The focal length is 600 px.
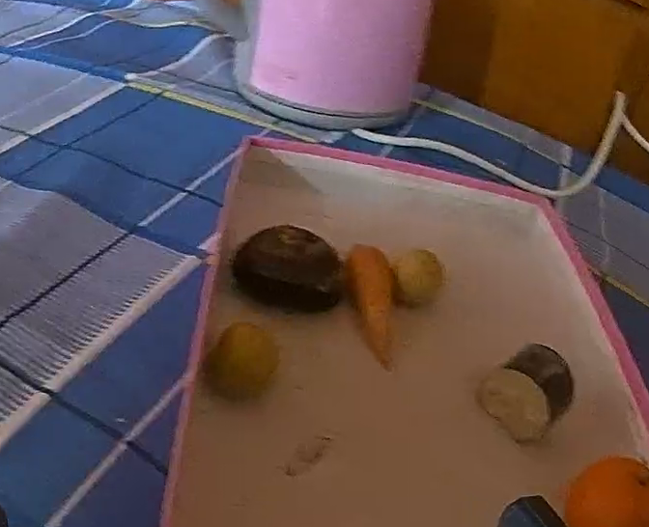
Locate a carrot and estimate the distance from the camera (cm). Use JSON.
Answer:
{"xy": [375, 301], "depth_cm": 26.2}

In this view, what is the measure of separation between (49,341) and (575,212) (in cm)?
37.7

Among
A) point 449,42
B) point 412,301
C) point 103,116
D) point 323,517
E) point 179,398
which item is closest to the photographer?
point 323,517

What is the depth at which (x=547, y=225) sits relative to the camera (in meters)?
0.340

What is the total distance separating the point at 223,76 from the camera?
0.487 m

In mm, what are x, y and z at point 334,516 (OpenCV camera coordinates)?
(5, 85, 187)

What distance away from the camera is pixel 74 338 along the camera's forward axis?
0.739 feet

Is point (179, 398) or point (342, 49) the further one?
point (342, 49)

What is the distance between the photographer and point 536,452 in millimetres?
227

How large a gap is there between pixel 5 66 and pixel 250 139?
29.1 cm

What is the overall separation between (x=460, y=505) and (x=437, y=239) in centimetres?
17.0

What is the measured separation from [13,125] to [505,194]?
33.1 cm

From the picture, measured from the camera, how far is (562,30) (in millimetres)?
509

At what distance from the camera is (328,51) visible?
1.327ft

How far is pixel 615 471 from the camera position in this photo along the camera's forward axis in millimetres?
186

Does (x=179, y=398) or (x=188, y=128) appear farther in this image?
(x=188, y=128)

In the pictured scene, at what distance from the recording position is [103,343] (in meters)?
0.227

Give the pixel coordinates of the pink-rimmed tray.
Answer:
[200, 399]

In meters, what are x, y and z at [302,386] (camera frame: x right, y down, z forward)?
(-0.008, 0.048, 0.231)
